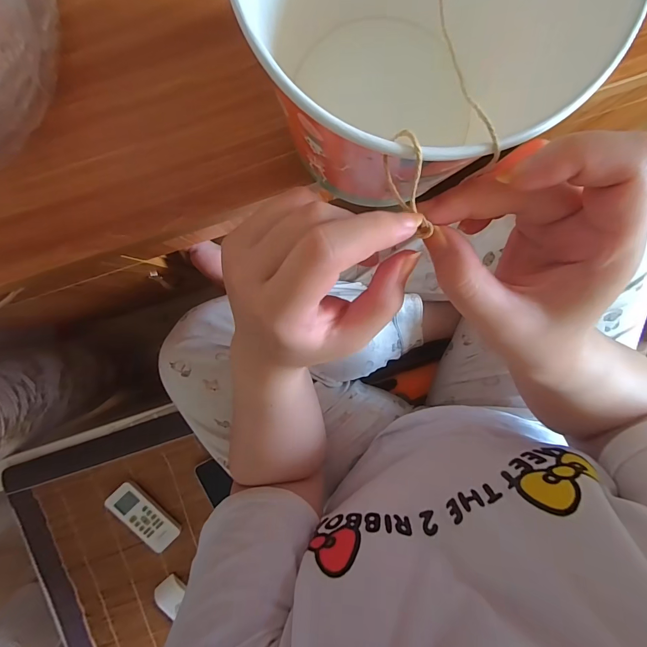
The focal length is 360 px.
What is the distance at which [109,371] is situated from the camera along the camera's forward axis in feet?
2.87

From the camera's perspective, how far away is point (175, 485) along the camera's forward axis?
2.057 feet

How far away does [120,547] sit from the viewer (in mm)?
621

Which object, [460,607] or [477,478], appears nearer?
[460,607]

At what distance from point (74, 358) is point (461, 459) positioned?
0.83 metres

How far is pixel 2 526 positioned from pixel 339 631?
0.96 metres

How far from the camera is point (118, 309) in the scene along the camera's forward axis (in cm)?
87.4

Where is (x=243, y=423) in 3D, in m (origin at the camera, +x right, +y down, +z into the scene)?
(-0.071, 0.089, 0.313)

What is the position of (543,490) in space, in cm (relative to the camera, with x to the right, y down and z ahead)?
(15.3, 11.7, 25.3)

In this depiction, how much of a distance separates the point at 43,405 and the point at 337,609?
0.67m

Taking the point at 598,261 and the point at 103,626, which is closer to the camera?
the point at 598,261

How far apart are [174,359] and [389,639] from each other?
0.31 meters

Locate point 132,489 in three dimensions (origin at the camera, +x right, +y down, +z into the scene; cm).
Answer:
(-32.6, 28.2, 59.8)

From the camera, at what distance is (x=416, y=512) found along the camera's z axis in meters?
0.30

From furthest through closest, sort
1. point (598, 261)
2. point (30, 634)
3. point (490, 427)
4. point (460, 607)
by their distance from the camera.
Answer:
1. point (30, 634)
2. point (490, 427)
3. point (460, 607)
4. point (598, 261)

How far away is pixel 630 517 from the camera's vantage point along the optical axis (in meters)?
0.22

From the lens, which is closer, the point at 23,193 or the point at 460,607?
the point at 460,607

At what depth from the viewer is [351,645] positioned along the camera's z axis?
0.21 meters

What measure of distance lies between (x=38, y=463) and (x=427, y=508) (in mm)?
653

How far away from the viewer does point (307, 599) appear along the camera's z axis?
241 mm

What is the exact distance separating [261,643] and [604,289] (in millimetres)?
278

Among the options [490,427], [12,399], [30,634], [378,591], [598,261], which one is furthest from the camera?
[30,634]

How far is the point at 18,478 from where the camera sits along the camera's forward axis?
593 mm
